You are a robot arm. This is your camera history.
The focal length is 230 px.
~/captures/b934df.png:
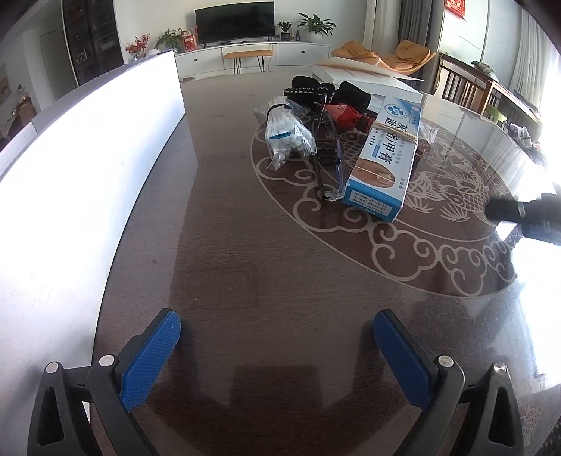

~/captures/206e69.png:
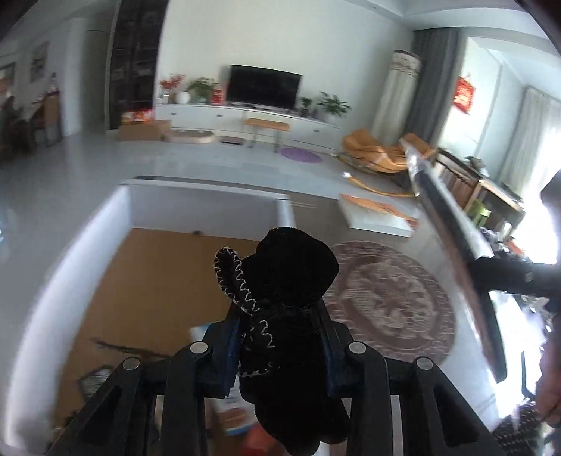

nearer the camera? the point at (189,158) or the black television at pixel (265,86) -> point at (189,158)
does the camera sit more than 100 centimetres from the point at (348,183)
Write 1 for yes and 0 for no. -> 1
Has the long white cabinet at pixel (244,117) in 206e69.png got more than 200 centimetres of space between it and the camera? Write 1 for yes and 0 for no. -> 1
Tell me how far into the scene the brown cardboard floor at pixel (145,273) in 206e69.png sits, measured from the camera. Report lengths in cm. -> 33.0
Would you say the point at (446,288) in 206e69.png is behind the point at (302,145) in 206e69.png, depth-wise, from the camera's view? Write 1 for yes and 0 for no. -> 0
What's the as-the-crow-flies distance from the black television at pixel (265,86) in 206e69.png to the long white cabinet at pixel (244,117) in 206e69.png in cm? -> 50.0
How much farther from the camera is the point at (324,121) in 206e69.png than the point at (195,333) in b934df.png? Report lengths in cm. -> 261.7
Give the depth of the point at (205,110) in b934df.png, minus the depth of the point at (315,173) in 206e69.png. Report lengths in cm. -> -197.3
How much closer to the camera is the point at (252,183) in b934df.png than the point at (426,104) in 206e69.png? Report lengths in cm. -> 186.6
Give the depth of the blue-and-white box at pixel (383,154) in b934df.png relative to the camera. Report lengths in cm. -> 16.0
